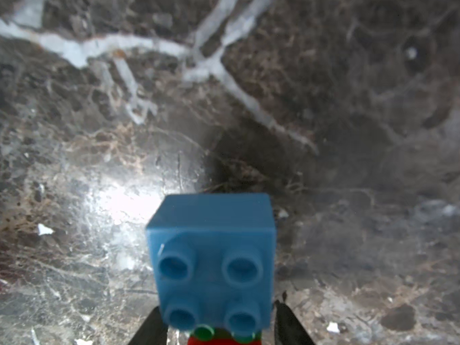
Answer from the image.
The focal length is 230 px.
The true width of the blue brick is 2.9 cm.
